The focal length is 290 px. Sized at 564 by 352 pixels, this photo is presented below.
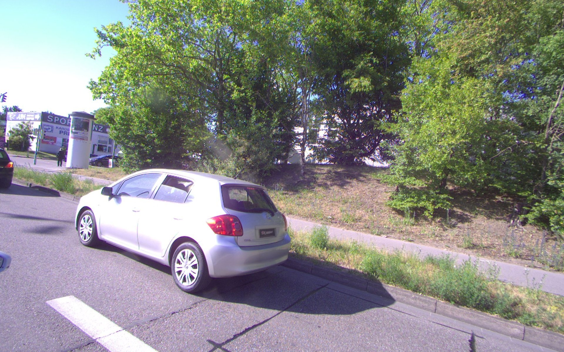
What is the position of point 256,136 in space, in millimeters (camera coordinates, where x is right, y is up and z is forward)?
(-1388, 2312, 14724)

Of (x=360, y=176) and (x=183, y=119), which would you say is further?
(x=183, y=119)

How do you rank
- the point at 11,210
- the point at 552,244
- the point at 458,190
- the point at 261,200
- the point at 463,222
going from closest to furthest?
the point at 261,200 → the point at 11,210 → the point at 552,244 → the point at 463,222 → the point at 458,190

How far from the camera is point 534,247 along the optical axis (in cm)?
771

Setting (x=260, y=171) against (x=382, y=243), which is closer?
(x=382, y=243)

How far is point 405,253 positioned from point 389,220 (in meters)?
3.85

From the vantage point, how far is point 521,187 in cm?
880

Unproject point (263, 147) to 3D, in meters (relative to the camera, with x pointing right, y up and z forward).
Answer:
(-1.00, 1.80, 14.70)

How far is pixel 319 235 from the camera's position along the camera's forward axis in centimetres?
623

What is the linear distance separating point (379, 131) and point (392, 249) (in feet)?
26.2

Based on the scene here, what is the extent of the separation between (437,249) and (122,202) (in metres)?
7.41

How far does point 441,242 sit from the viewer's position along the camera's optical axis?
8.16 m

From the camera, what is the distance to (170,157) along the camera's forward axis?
16.7 meters

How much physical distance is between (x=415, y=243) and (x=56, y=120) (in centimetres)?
5710

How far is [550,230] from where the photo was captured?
805cm

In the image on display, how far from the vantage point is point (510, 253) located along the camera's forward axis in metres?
7.36

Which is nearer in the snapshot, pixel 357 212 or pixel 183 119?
pixel 357 212

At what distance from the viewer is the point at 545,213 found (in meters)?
8.05

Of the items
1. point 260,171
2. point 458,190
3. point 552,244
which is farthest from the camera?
point 260,171

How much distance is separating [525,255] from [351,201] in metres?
5.46

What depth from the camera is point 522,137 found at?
963 cm

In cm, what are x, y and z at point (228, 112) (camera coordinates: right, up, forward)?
(-313, 394, 1656)

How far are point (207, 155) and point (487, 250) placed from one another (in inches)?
479
